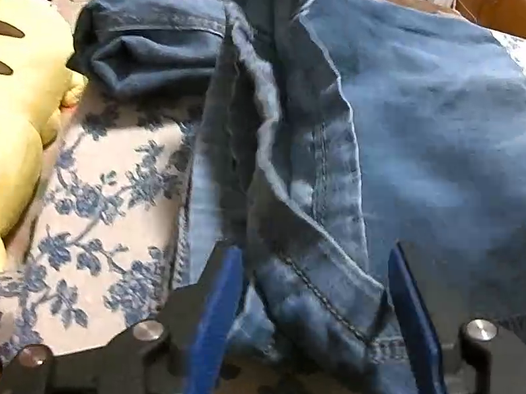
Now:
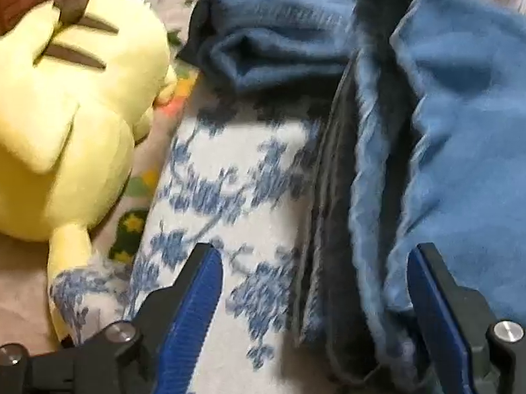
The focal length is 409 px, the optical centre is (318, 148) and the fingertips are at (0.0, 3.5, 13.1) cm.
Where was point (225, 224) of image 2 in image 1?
[104, 226]
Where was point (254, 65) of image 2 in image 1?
[133, 70]
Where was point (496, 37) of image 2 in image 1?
[367, 26]
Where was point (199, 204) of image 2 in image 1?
[81, 208]
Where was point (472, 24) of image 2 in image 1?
[342, 14]
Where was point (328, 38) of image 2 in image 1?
[204, 41]
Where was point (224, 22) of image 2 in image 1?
[105, 29]
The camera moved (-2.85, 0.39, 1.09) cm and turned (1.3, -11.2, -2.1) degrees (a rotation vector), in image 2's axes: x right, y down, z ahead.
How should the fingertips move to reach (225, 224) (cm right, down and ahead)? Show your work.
In image 1: (104, 226)
Lens distortion: too large to triangulate
Depth: about 19.6 cm
Right of the camera: about -4.6 cm
Down from the camera: about 3.8 cm
From the fingertips = (right, down, depth) - fingertips = (-4.6, 3.8, 19.6) - (0.0, 3.5, 13.1) = (-4.6, 0.3, 6.5) cm
If I closed now, would that point be between the fingertips? no
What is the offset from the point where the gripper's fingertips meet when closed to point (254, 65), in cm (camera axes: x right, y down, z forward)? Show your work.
In image 1: (133, 70)
Lens distortion: too large to triangulate
Depth: about 24.7 cm
Right of the camera: about -3.9 cm
Down from the camera: about -5.2 cm
From the fingertips = (right, down, depth) - fingertips = (-3.9, -5.2, 24.7) - (0.0, 3.5, 13.1) = (-3.9, -8.7, 11.6) cm
If I closed now, would that point be between the fingertips? no
